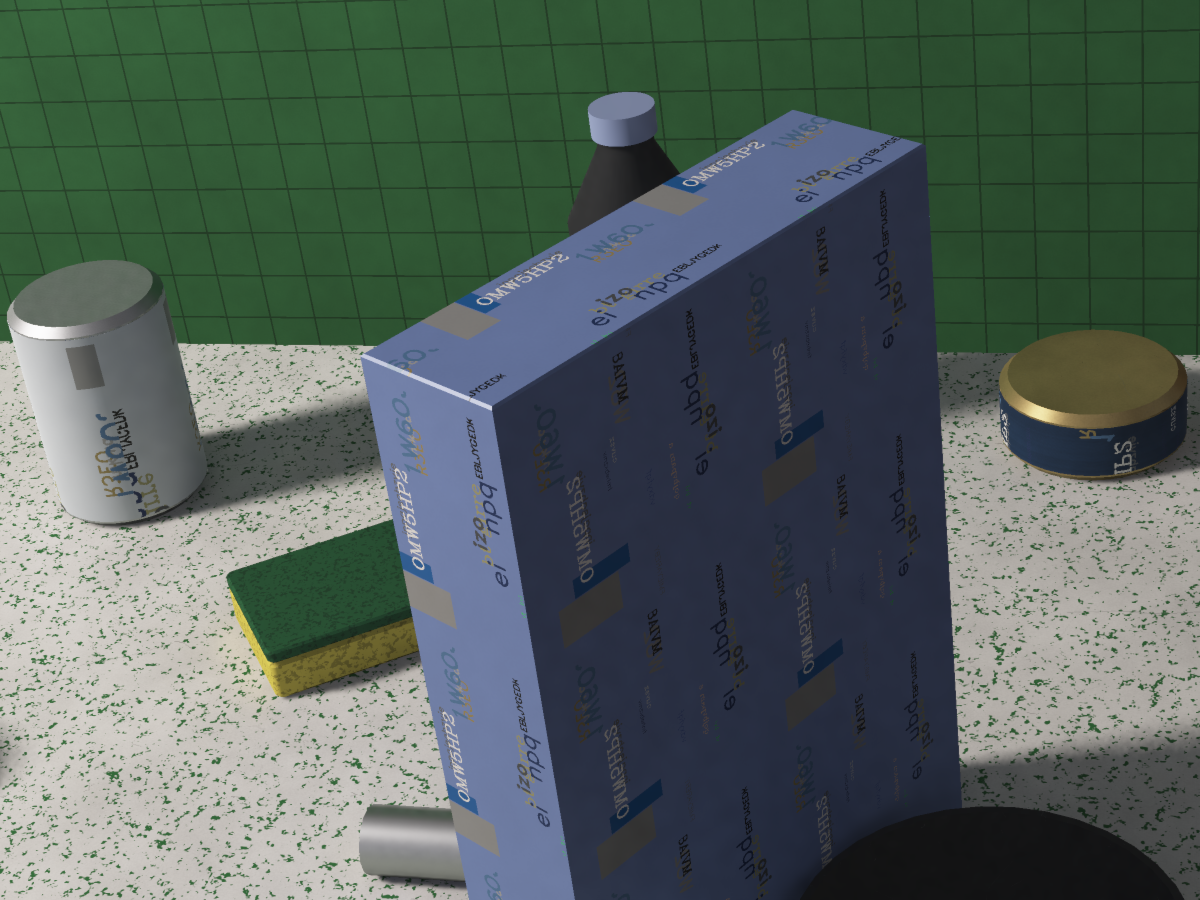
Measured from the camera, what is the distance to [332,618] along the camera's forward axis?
3.346 ft

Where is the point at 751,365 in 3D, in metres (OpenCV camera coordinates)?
(0.045, -0.025, 0.716)

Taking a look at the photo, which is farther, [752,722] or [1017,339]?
[1017,339]

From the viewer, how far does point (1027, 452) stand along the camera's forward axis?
109.1 centimetres

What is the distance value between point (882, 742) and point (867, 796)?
20 millimetres

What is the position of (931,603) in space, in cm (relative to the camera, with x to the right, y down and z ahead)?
(11.5, 5.3, 83.0)

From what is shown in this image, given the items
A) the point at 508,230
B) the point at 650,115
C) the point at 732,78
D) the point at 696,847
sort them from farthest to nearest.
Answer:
the point at 508,230, the point at 732,78, the point at 650,115, the point at 696,847

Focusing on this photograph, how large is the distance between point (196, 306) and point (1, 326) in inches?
6.17

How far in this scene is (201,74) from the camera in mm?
1561

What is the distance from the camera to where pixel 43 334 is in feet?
3.602

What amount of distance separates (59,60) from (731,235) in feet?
3.206

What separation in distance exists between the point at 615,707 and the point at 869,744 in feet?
0.471

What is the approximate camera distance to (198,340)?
1.678m

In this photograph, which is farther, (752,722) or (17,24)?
(17,24)

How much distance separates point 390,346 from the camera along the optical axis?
26.62 inches

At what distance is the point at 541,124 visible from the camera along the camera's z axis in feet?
4.995

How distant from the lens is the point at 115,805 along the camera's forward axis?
3.182 feet
